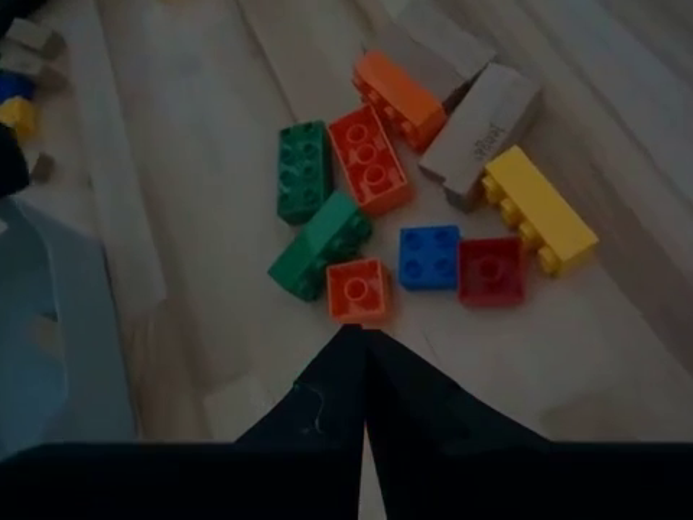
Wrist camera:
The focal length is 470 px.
spatial distance pixel (51,149) to pixel (467,171) (centimeters) ... 39
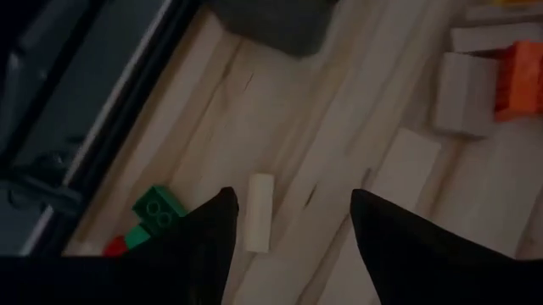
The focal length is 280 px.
spatial distance pixel (477,121) to pixel (328,171) (centimeters) ... 14
